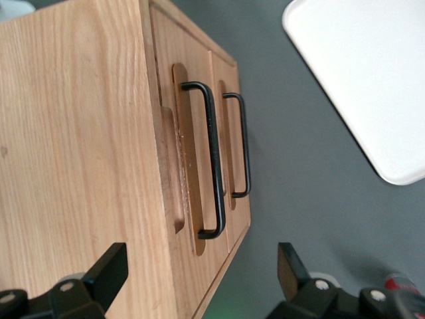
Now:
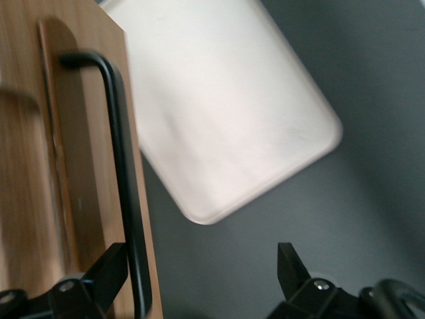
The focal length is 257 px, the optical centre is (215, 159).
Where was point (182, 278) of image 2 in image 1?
[366, 230]
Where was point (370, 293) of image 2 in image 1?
on the gripper
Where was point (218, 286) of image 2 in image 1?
[403, 240]
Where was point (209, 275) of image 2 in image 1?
[395, 230]
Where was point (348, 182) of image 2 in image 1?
out of view
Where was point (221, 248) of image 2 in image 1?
[411, 206]
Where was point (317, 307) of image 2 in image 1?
on the gripper
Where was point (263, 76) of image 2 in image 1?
out of view
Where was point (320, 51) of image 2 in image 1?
out of view
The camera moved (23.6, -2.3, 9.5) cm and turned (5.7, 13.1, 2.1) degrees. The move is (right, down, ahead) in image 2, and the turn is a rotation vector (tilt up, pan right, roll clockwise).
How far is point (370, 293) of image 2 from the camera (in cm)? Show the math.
Match in image 1: it moves with the camera, so can't triangulate
Estimated depth: about 9.0 cm
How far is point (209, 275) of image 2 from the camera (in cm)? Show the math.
Match in image 1: (395, 230)
Lens distortion: small
Corrected for the turn = (395, 230) rotated by (-5.7, -13.1, -2.1) degrees = (325, 243)
Shift in x = 325 - 209 = 116 px
Pixels from centre = 325 - 215 = 110 px
Depth = (focal length * move right - pixels from centre * move ahead) / shift = (257 * 23.6 - 110 * 9.5) / 116 = (6065.2 - 1045) / 116 = 5020.2 / 116 = 43.3 cm
